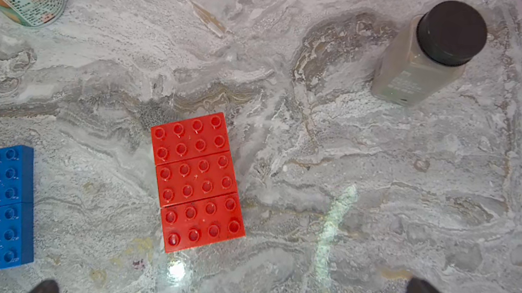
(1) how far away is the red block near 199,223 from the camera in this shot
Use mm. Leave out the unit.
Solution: 279
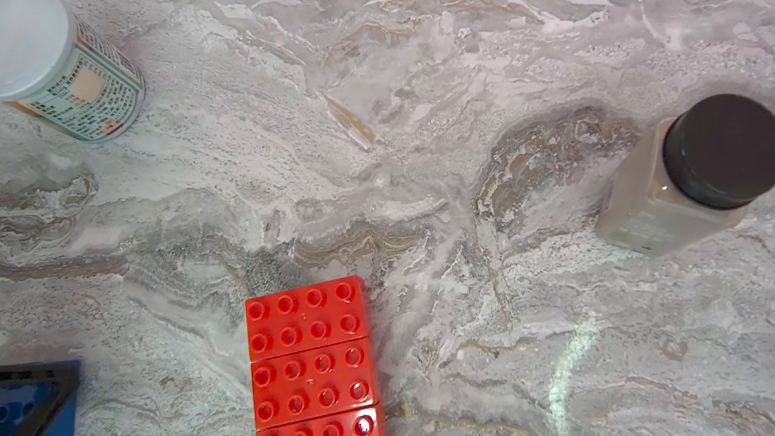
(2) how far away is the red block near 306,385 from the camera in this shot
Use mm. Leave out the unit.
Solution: 229
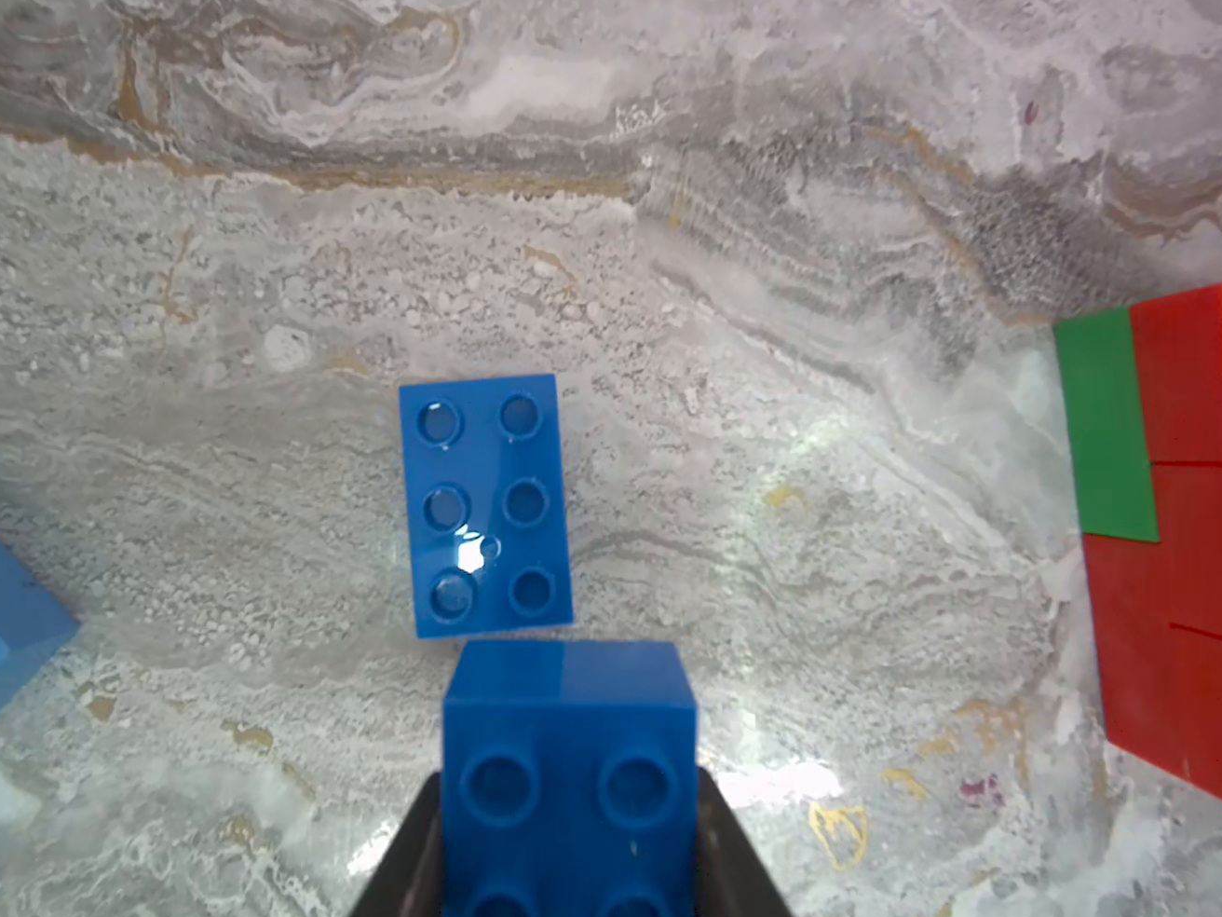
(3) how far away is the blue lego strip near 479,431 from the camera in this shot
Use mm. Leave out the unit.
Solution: 125
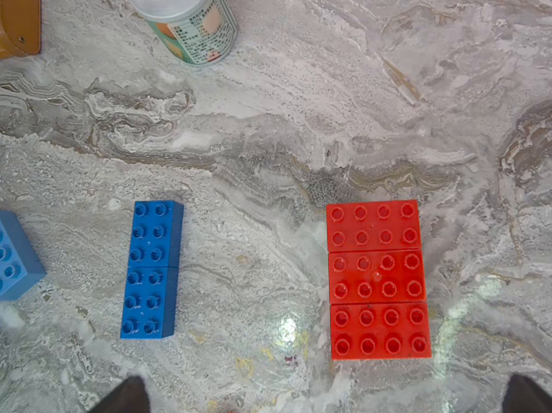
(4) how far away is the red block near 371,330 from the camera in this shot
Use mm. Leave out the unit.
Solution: 239
